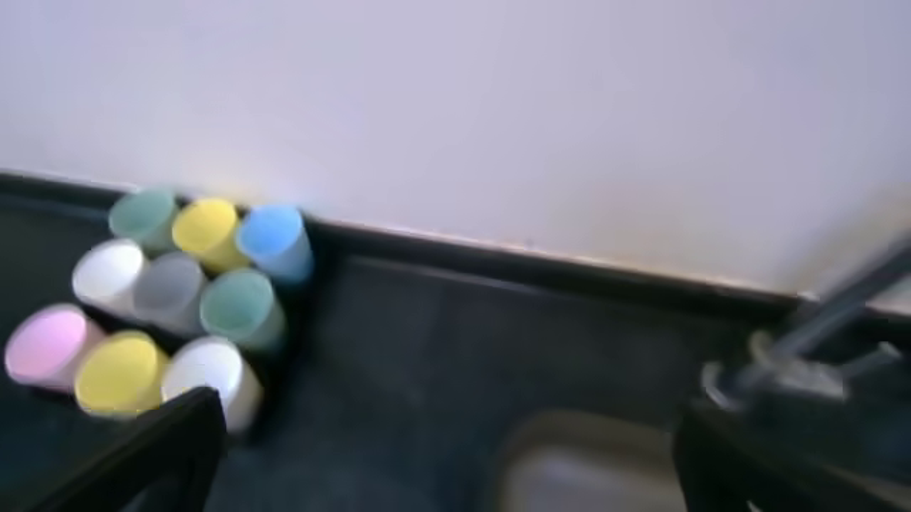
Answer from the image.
* **direct distance the pink cup at pixel (51, 340)–the white cup at pixel (209, 364):** 192 mm
* **the faucet distance from viewpoint:** 414 mm
* **the white cup at pixel (209, 364) depth from viewpoint:** 443 mm
